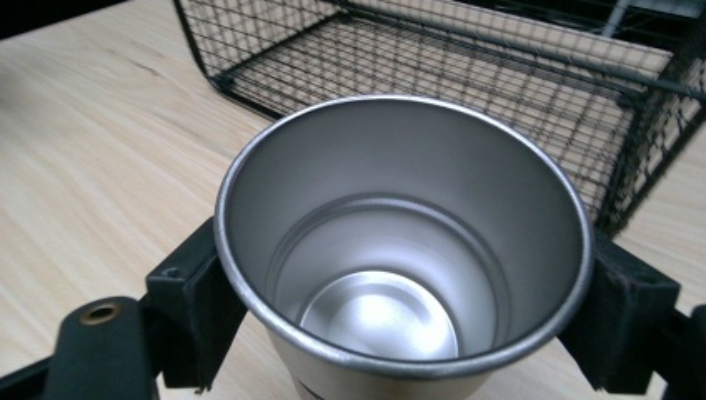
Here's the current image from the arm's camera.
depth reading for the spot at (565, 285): 6.5 cm.
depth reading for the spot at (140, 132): 28.2 cm.
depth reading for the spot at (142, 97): 31.7 cm.
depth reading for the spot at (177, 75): 34.1 cm.
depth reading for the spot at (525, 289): 8.3 cm.
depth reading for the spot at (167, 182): 24.5 cm.
